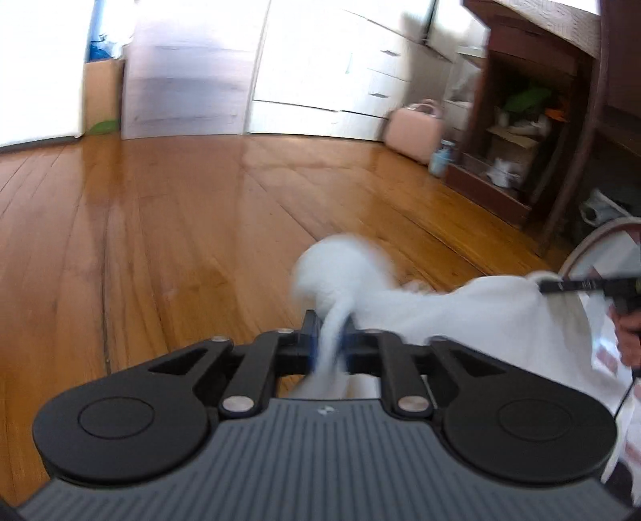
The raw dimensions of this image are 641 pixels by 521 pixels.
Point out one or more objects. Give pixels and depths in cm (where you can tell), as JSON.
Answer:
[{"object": "wooden floor", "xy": [180, 241], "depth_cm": 40.9}, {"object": "pink case", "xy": [413, 128], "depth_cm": 114.0}, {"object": "white fleecy garment", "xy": [461, 317]}]

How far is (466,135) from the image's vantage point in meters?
0.942

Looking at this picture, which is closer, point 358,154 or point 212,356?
point 212,356

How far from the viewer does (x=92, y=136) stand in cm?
72.6

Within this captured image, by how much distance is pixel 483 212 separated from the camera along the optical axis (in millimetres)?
867

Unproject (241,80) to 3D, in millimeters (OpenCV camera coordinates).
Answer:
(-267, -552, 821)

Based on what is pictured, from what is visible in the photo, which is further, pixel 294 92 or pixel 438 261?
pixel 294 92

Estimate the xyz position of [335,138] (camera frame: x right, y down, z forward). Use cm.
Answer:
(4.9, -47.5, 118.8)

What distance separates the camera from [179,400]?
5.9 cm

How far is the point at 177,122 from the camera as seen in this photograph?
0.796m

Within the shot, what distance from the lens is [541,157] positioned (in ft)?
2.746

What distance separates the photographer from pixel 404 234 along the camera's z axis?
583mm

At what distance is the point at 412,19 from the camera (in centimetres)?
93.2

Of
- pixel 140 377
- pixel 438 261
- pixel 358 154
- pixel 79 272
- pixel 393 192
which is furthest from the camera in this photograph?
pixel 358 154

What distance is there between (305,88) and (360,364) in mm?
1052

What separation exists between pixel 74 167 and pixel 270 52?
2.257 feet

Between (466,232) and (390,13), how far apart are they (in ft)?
3.036

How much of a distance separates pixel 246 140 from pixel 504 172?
0.884 m
